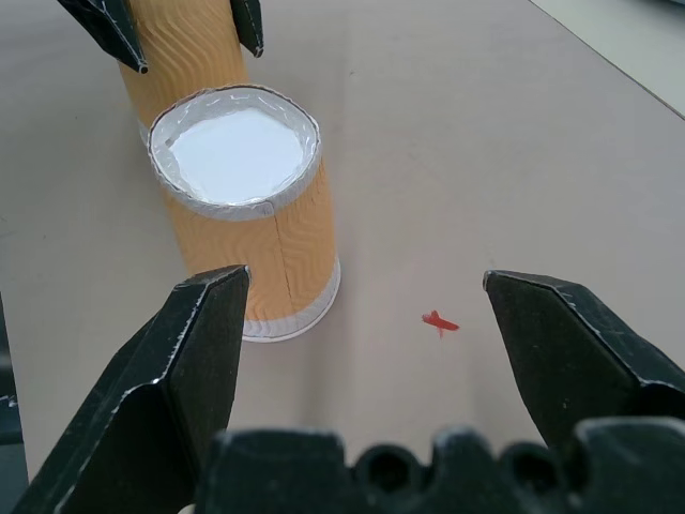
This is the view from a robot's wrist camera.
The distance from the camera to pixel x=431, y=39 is 0.323 m.
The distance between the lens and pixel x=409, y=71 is 0.299 m.
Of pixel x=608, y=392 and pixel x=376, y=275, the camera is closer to pixel x=608, y=392.
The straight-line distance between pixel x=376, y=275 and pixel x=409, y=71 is 0.173 m.
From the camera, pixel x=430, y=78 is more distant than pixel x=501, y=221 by 0.068 m.
